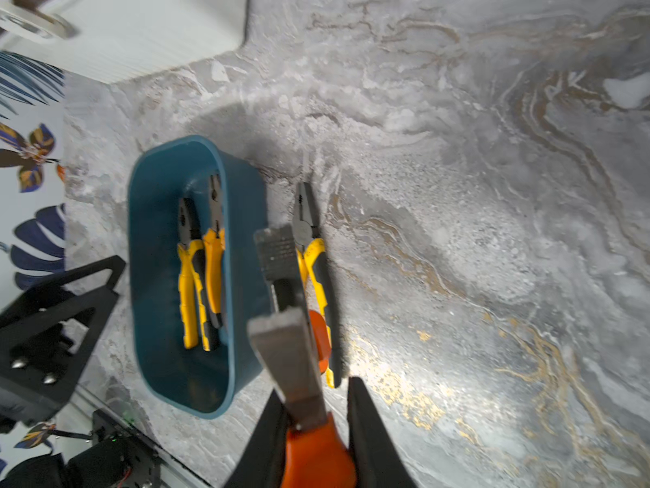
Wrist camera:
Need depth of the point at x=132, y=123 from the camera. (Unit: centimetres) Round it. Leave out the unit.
42
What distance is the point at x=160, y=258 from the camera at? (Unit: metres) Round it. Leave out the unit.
0.34
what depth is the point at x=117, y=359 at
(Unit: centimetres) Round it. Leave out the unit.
47
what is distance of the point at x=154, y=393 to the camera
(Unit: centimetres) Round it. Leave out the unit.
30
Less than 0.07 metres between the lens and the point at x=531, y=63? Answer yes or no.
No
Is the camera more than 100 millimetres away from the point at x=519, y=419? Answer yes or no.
Yes
